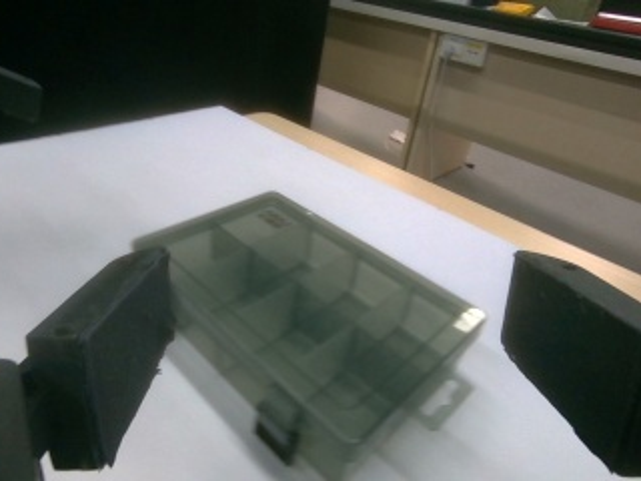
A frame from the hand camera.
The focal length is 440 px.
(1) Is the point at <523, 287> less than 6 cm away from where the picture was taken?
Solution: no
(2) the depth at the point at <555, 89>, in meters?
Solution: approx. 1.449 m
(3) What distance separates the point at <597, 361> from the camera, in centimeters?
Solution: approx. 7.6 cm
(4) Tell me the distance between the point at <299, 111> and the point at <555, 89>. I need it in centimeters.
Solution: approx. 84.4 cm
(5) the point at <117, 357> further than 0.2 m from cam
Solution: no
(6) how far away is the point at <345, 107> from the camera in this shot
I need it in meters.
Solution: approx. 2.857 m
